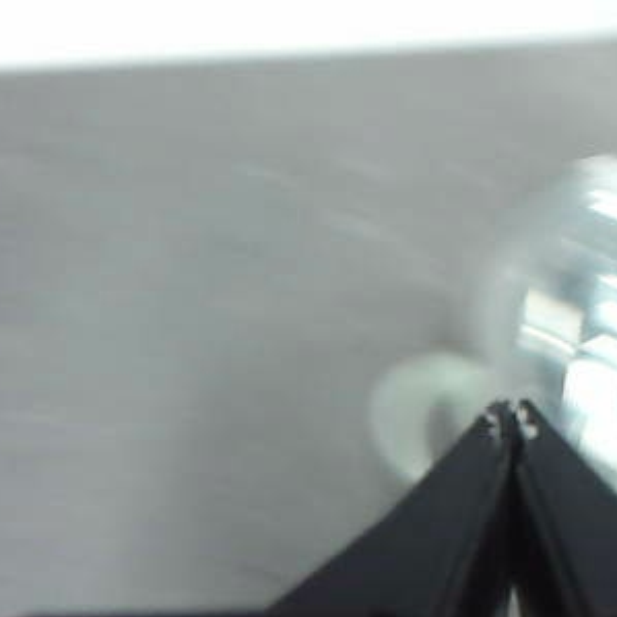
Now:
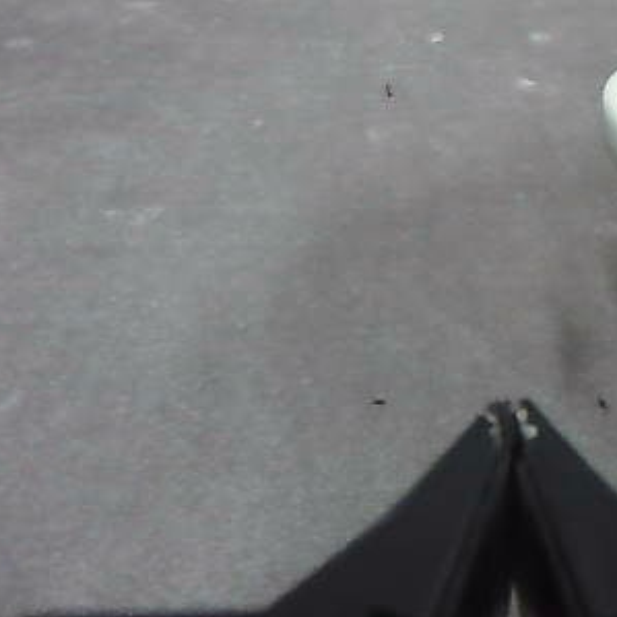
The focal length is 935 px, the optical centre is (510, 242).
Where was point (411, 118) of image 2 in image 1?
[279, 282]
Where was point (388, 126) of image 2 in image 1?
[261, 294]
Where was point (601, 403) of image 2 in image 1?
hidden
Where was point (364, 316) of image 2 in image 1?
[256, 498]
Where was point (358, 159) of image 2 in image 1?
[238, 334]
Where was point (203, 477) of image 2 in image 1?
out of view
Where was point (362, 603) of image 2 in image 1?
on the gripper
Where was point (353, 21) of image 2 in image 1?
[221, 169]
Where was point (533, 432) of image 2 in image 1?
on the gripper
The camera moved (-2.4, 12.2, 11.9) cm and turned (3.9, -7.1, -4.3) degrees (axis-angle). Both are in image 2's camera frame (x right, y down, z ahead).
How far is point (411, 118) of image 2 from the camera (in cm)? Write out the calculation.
In image 1: (279, 282)
Lens distortion: small
Corrected for the turn = (279, 282) rotated by (-3.9, 7.1, 4.3) degrees = (393, 332)
Parallax in y = 332 - 118 = 214 px
Pixels from centre = 332 - 242 = 90 px
Depth = (focal length * move down - pixels from centre * move ahead) / parallax = (935 * 12.2 - 90 * 11.9) / 214 = (11407 - 1071) / 214 = 10336 / 214 = 48.3 cm
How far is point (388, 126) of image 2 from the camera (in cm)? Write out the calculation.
In image 1: (261, 294)
Lens distortion: small
Corrected for the turn = (261, 294) rotated by (-3.9, 7.1, 4.3) degrees = (375, 342)
Parallax in y = 342 - 126 = 216 px
Pixels from centre = 342 - 242 = 100 px
Depth = (focal length * move down - pixels from centre * move ahead) / parallax = (935 * 12.2 - 100 * 11.9) / 216 = (11407 - 1190) / 216 = 10217 / 216 = 47.3 cm
